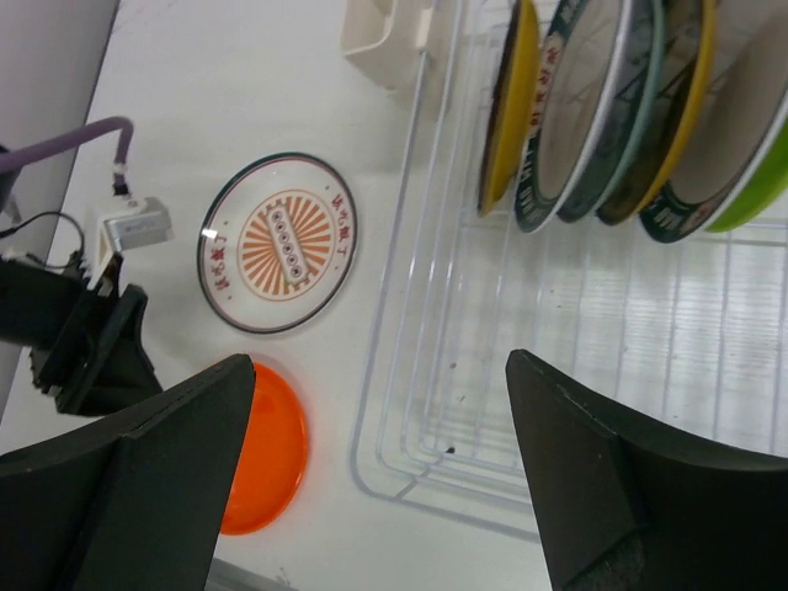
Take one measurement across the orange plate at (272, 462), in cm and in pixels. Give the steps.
Actual span ≈ 12.5 cm
Edge pixels: (256, 529), (287, 383)
Span in the image = √((287 − 256)² + (529 − 383)²) = 149 px
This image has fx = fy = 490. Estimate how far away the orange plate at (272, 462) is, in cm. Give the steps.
Distance from the camera = focal length × actual span / span in the image = 490 × 12.5 / 149 = 41.1 cm
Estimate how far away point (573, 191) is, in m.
0.291
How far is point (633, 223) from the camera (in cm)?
36.8
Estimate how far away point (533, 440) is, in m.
0.122
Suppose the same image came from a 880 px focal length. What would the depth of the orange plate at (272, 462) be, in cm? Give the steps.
Distance from the camera = focal length × actual span / span in the image = 880 × 12.5 / 149 = 73.8 cm
